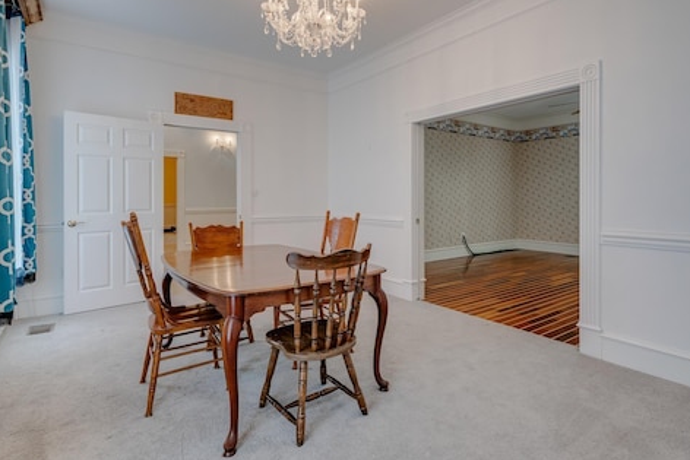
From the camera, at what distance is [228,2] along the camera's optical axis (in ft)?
11.6

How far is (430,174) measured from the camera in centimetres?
694

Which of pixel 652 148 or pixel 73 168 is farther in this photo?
pixel 73 168

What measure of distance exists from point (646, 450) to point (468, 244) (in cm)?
596

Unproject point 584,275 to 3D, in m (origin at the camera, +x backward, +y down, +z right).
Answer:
(-2.89, 0.33, 1.79)

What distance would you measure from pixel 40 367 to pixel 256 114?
352 centimetres

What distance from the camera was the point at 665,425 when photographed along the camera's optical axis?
1.99 metres

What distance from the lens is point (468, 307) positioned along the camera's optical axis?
411 cm

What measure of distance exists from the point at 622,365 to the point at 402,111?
3158mm

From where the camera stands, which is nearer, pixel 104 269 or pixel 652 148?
pixel 652 148

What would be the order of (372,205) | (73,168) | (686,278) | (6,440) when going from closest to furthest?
(6,440), (686,278), (73,168), (372,205)

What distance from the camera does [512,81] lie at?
328 cm

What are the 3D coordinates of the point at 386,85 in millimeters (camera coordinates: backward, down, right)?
(-4662, -1778, 519)

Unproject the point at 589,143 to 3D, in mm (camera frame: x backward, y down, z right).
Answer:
(-2785, -643, 1813)

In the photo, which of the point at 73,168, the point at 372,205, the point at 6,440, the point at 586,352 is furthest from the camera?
the point at 372,205

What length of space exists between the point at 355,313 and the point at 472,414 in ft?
2.74

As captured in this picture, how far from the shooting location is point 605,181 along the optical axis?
2.73 meters

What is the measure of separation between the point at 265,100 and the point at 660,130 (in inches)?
170

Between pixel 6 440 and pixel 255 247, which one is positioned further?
pixel 255 247

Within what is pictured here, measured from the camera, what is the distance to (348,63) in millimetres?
5140

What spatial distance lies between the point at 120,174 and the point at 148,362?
2469mm

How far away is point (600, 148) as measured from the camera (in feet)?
8.94

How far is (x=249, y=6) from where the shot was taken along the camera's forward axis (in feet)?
11.9
